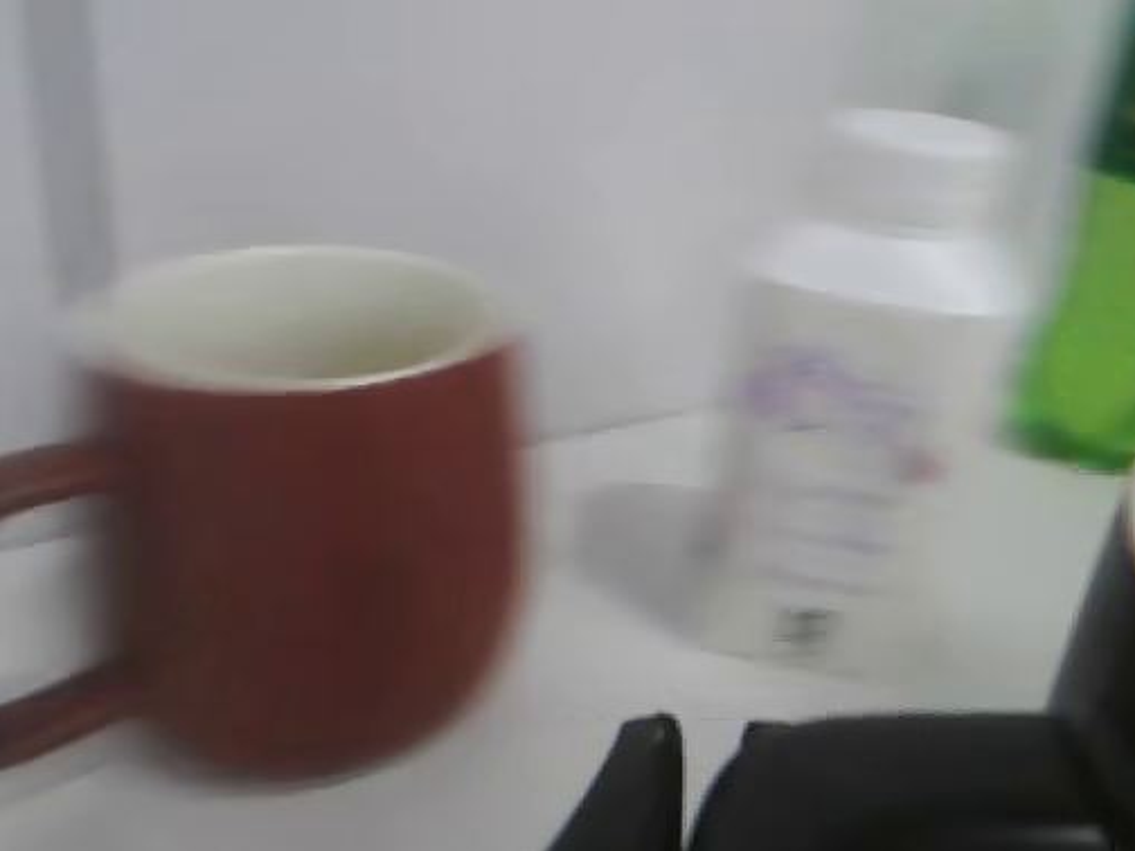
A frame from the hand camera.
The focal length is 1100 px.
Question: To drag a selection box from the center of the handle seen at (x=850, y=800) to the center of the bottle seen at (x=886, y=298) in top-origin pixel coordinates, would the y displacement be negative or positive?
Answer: negative

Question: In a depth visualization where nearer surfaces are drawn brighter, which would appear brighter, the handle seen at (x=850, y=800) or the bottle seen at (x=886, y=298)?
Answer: the handle

